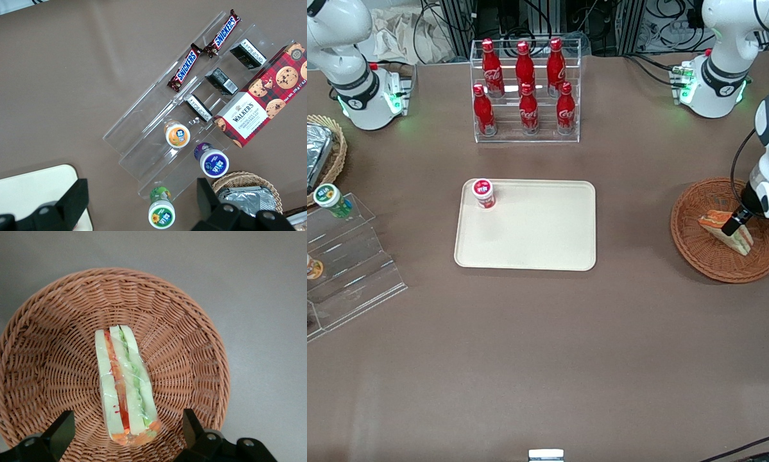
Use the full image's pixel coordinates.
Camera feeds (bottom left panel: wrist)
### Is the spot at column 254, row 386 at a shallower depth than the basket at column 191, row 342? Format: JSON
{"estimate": false}

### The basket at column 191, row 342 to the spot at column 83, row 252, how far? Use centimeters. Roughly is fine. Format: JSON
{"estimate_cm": 20}

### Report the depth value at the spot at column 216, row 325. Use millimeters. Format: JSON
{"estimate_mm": 283}

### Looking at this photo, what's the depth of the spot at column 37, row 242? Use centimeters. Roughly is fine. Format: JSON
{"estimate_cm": 26}

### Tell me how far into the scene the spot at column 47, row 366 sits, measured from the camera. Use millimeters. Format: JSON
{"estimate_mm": 262}

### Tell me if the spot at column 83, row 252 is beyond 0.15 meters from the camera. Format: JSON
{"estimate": true}

